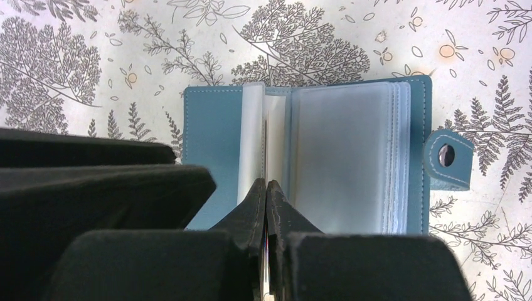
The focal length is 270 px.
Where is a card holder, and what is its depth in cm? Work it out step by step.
Position in the image: (359, 197)
Edges: (183, 154), (472, 154)
Size in the image = 472 − 183 = 289 px
Physical size ≈ 16.5 cm
Distance from the camera = focal length × physical size / size in the image = 270 × 16.5 / 289 = 15.4 cm
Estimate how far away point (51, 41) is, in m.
0.22
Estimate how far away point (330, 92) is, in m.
0.16
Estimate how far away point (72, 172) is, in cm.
6.6
